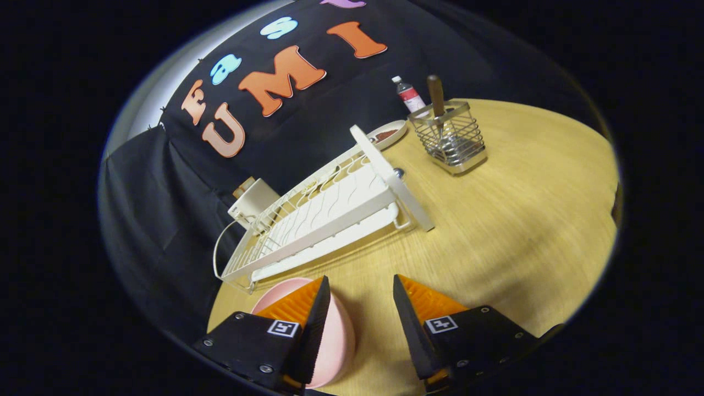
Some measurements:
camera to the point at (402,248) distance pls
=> 19.5 centimeters
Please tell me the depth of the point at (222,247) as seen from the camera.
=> 79.7 centimeters
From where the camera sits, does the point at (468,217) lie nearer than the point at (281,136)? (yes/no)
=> yes
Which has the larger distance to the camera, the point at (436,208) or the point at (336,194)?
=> the point at (336,194)
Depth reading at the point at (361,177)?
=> 42.3 centimeters
